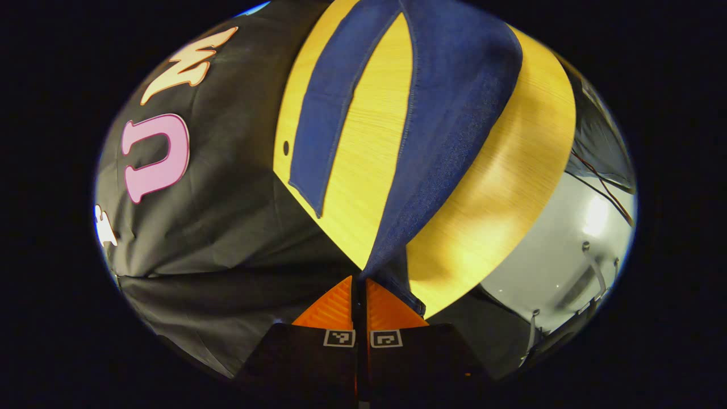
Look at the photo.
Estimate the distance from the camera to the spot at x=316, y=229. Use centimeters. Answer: Approximately 90.5 centimetres.
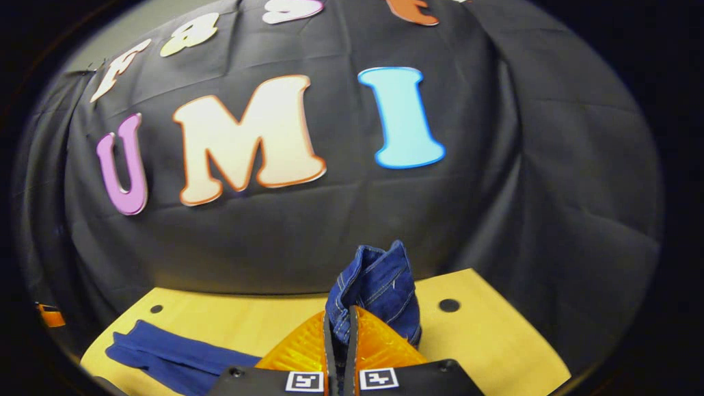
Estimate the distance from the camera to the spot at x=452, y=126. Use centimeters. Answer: Approximately 47.6 centimetres.
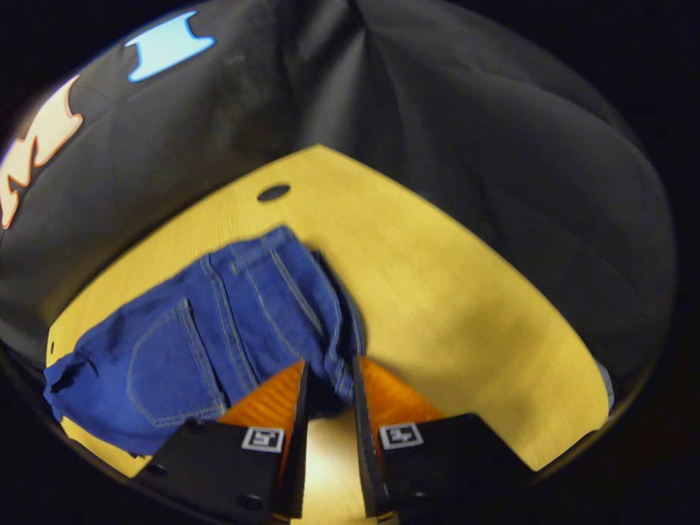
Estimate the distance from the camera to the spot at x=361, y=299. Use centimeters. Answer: Approximately 18.4 centimetres.
